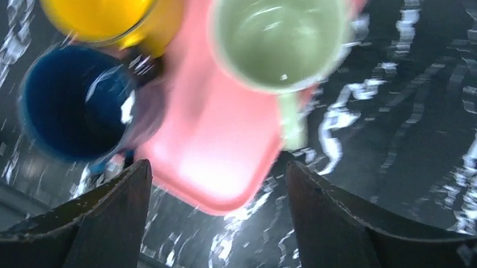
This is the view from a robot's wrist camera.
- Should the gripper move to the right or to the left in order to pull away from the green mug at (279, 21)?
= left
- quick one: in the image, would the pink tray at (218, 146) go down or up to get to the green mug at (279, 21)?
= up
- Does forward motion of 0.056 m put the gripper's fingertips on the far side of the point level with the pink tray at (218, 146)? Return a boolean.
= false
